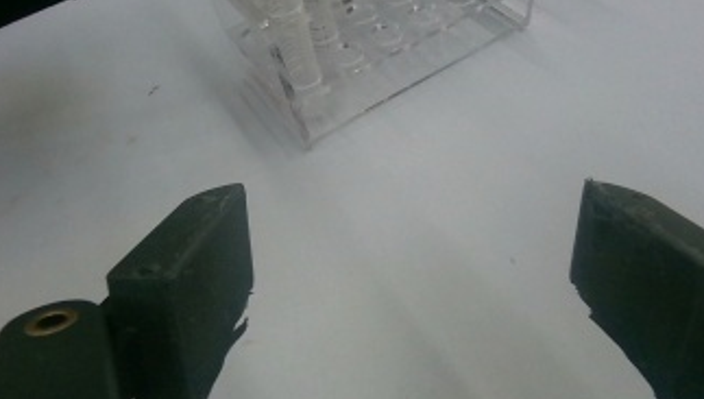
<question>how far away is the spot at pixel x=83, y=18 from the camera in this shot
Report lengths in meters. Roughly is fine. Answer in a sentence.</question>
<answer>The spot at pixel x=83, y=18 sits about 0.36 m away.</answer>
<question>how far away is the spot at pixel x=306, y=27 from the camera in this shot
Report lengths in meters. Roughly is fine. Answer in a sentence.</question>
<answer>The spot at pixel x=306, y=27 sits about 0.20 m away.</answer>
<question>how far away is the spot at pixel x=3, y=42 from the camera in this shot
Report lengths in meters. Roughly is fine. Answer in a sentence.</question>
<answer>The spot at pixel x=3, y=42 sits about 0.36 m away.</answer>
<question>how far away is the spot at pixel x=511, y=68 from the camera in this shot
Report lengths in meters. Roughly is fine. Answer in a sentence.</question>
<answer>The spot at pixel x=511, y=68 sits about 0.26 m away.</answer>
